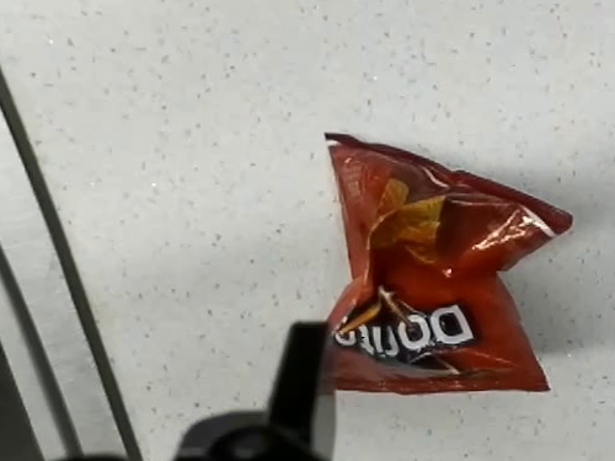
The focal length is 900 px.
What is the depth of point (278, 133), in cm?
46.0
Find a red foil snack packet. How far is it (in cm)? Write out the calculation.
Location: (443, 226)
Endpoints: (449, 170), (453, 391)
Size in the image = √((453 − 449)² + (391 − 170)²) = 221 px
True size ≈ 10.5 cm
Distance = focal length × true size / size in the image = 900 × 10.5 / 221 = 42.8 cm
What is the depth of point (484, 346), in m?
0.414
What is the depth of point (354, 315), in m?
0.417
